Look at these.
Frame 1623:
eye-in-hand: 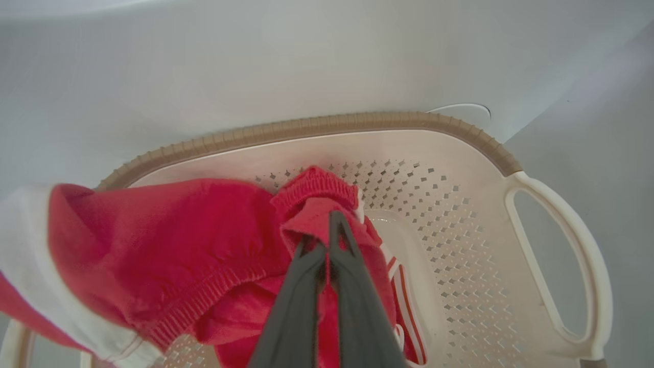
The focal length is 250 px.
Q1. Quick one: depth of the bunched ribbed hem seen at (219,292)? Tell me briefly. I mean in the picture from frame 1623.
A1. Somewhere near 6.1 inches.

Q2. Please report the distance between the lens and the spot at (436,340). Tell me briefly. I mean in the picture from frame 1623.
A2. Roughly 8.5 inches.

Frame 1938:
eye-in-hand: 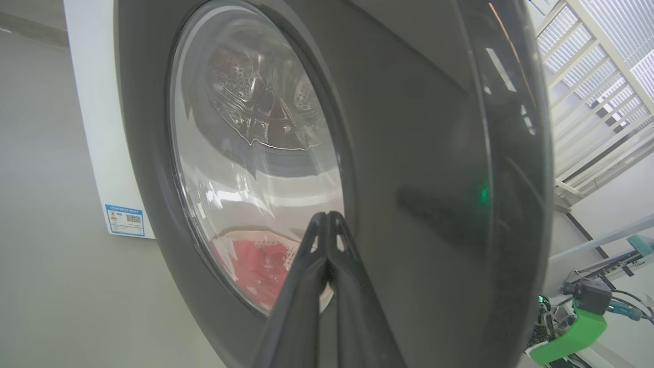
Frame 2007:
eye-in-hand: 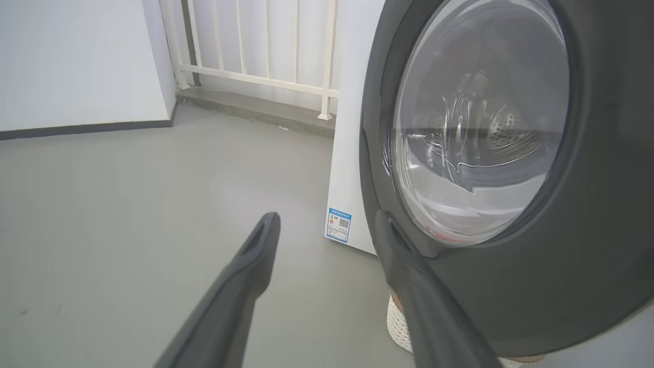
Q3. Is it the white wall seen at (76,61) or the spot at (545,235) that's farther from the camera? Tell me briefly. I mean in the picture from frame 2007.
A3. Looks like the white wall seen at (76,61).

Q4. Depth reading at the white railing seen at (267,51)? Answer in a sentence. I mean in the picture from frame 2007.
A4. I'd estimate 60.5 inches.

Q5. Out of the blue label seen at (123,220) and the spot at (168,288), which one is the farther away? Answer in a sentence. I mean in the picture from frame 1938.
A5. It would be the spot at (168,288).

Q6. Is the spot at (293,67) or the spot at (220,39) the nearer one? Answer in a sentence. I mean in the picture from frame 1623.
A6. The spot at (220,39) sits closer.

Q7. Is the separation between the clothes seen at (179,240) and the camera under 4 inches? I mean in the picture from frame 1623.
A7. no

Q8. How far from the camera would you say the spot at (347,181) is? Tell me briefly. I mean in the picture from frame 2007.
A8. Roughly 25.8 inches.

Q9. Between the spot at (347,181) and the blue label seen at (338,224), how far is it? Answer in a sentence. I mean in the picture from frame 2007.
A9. I'd say 6.0 inches.

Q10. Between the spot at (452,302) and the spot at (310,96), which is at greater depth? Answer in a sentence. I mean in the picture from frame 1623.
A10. That's the spot at (452,302).

